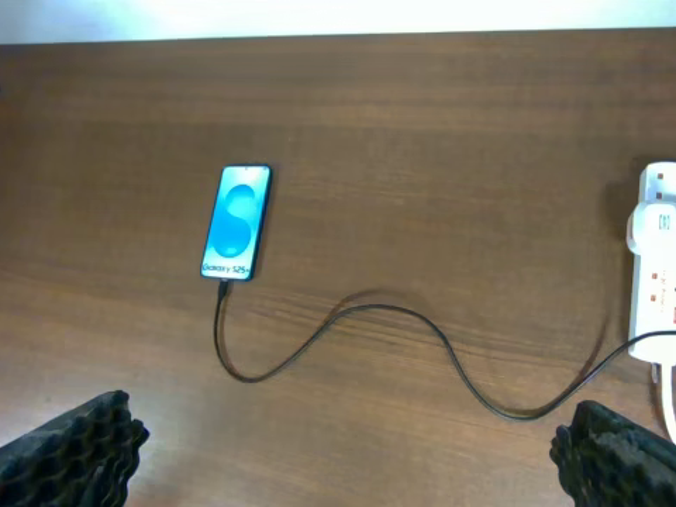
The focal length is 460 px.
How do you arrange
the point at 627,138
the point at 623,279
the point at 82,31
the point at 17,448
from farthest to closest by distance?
1. the point at 82,31
2. the point at 627,138
3. the point at 623,279
4. the point at 17,448

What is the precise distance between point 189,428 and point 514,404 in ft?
1.241

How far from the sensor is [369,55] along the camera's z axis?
639 millimetres

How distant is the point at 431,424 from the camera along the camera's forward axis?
485mm

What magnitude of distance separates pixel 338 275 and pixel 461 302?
5.86 inches

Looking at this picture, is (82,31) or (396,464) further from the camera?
(82,31)

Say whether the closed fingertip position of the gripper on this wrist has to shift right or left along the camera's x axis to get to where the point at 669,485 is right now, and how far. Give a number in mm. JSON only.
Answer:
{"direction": "right", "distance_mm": 44}

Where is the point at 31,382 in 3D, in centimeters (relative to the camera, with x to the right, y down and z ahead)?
(-42.1, 17.8, 63.9)

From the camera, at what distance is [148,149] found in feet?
2.298

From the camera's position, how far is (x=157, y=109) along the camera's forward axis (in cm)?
71.9

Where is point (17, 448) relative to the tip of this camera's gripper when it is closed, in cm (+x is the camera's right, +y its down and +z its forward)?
(-5.1, -0.5, -2.5)

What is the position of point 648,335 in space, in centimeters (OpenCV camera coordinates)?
(30.1, 8.0, 42.9)

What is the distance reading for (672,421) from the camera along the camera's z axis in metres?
0.416

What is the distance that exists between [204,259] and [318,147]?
0.214 meters

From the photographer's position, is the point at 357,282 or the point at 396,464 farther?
the point at 357,282

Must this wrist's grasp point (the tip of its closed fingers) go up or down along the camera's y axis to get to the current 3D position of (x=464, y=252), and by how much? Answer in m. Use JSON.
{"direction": "up", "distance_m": 0.035}

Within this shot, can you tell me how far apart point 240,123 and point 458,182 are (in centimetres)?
32.7

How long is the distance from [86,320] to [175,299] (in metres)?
0.140

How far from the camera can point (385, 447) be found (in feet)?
1.613

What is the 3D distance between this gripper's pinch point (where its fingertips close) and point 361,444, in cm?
44.0

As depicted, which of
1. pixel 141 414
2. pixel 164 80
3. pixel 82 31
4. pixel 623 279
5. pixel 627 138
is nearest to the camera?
pixel 623 279

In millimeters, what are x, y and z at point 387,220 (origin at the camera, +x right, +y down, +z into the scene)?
(62, -41, 563)

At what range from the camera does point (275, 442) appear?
0.525 metres

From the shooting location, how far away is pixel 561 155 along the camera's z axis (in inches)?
20.70

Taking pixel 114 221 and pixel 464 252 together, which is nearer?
pixel 464 252

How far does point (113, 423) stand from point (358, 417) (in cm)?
45.0

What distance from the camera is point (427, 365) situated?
502mm
